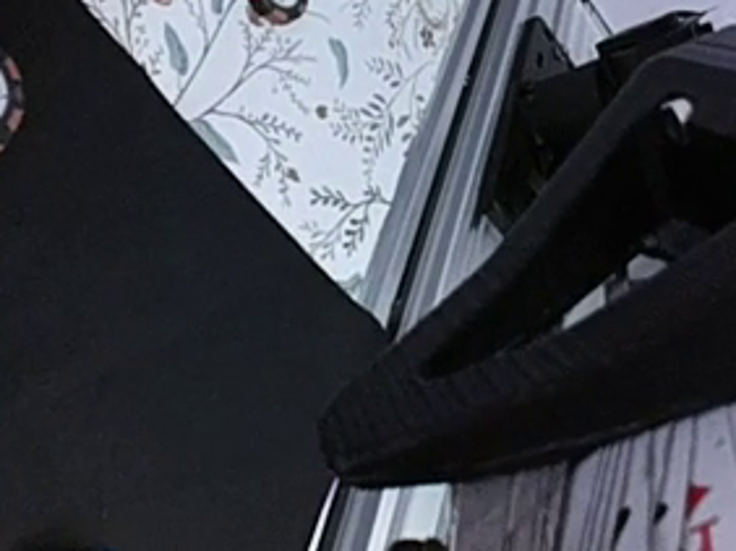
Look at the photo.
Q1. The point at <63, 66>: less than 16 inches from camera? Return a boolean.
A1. true

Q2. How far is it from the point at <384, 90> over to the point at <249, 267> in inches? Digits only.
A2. 6.0

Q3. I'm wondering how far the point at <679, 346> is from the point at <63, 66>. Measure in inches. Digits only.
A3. 11.1

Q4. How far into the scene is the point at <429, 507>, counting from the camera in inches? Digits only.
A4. 16.2

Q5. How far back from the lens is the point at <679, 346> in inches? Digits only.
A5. 3.4

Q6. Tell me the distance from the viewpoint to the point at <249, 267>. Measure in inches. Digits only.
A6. 14.4

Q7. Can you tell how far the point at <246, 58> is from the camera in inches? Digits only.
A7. 15.5

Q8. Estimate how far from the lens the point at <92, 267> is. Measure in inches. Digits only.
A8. 12.1

